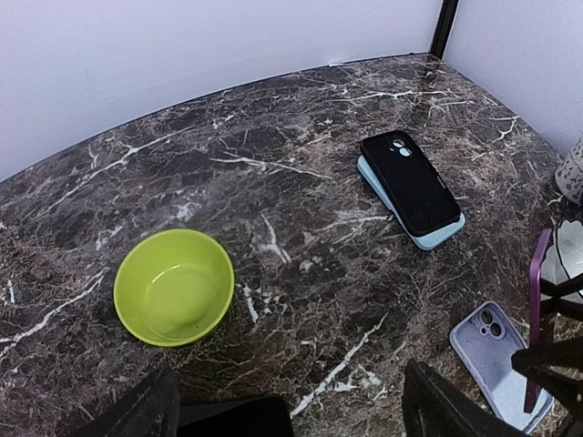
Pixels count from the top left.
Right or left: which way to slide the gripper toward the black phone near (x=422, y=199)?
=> Right
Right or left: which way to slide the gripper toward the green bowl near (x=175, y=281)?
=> Left
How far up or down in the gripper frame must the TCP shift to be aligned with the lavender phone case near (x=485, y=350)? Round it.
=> Down 14 cm
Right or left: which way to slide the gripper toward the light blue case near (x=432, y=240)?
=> Right
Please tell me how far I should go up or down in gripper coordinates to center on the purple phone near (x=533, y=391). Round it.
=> Down 11 cm
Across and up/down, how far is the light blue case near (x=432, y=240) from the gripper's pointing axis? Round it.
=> Right 17 cm, then down 7 cm
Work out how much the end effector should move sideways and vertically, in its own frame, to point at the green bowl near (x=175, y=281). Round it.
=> Left 11 cm, then down 9 cm
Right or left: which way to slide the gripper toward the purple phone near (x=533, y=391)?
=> Right
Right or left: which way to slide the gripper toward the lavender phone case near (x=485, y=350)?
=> Right
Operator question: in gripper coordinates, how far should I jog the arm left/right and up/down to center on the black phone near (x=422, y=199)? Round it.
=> Right 16 cm, then down 3 cm
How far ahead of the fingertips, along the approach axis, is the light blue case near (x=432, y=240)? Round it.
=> 23 cm
